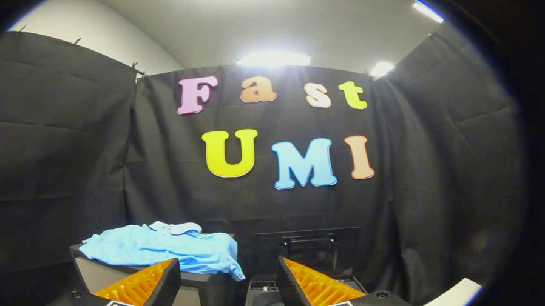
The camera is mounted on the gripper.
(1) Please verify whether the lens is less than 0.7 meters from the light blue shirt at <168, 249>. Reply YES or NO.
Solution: YES
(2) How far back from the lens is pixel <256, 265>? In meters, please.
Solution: 0.528
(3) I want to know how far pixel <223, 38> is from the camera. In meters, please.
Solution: 2.131
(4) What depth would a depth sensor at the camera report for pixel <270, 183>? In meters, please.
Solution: 1.106
